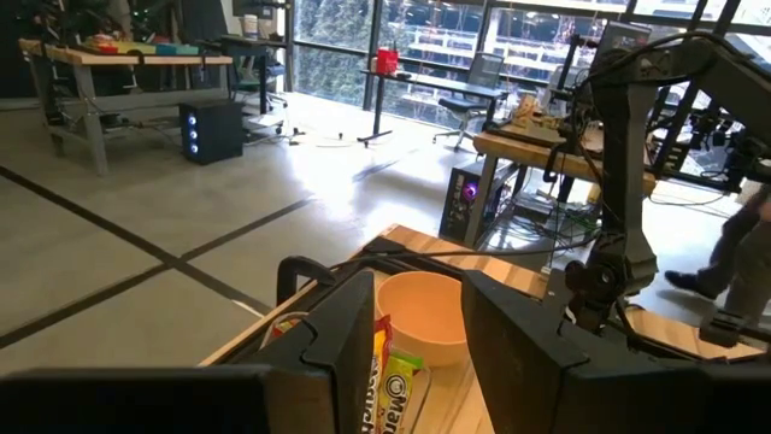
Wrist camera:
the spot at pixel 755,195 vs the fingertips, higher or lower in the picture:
higher
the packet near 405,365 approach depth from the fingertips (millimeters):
203
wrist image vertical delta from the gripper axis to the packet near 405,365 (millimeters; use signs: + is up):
-199
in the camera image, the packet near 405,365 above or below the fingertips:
below
